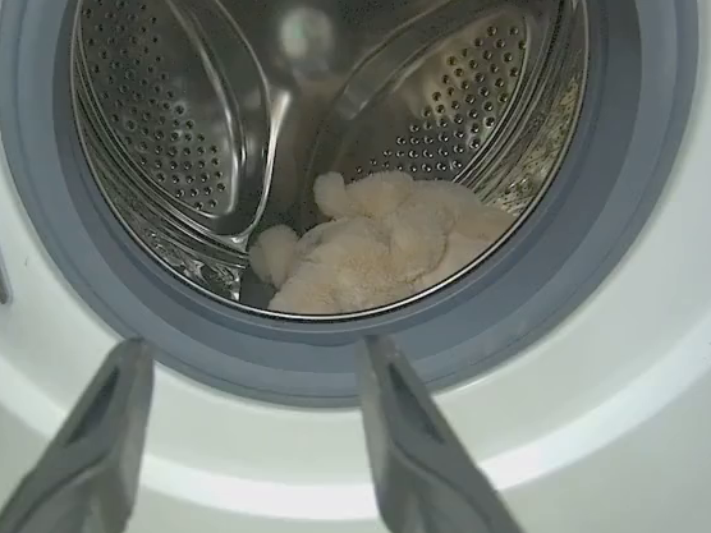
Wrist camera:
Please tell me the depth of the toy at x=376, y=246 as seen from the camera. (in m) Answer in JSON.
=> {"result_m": 0.581}
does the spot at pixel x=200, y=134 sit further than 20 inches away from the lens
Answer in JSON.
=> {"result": true}
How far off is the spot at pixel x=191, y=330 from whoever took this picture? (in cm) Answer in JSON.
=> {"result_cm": 37.5}
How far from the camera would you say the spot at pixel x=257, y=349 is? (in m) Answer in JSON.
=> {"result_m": 0.402}
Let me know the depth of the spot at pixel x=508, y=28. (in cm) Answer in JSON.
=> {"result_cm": 66.1}
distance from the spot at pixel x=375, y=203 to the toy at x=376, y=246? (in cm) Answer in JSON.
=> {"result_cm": 6.1}
